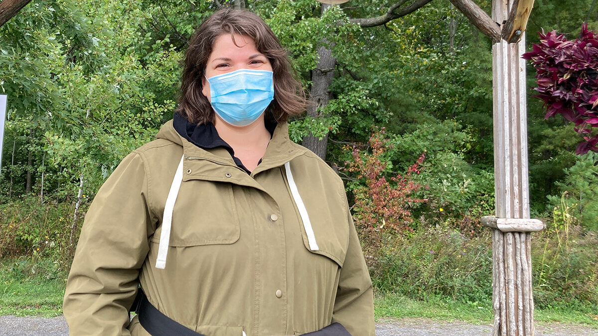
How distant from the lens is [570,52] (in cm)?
231

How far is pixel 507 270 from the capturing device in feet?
12.5

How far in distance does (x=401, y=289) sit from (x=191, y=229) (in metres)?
5.98

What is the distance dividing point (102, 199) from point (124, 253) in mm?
178

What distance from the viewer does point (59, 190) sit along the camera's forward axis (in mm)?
10766

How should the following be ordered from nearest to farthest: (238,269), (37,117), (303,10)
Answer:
(238,269), (37,117), (303,10)

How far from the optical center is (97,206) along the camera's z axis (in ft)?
5.03

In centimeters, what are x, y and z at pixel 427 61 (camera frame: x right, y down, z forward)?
(361, -299, 1405)

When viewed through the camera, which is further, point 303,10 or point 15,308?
point 303,10

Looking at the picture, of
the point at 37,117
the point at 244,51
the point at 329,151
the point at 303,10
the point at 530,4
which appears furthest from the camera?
the point at 329,151

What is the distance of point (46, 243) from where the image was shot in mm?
8297

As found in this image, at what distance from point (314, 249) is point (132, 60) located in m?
6.55

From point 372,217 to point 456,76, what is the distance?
711 cm

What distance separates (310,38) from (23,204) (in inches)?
271

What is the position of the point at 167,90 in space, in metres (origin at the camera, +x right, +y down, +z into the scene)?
(-2.96, -1.75, 11.29)

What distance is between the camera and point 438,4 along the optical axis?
1481 cm

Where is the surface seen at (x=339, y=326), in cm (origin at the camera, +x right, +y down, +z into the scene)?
(14, 54, 171)

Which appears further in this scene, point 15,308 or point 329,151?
point 329,151

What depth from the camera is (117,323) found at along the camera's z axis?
1485mm

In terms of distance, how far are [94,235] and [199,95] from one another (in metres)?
0.67

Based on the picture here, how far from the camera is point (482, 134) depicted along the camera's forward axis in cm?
1509

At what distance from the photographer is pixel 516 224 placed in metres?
3.69

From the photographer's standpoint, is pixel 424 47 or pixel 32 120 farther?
pixel 424 47
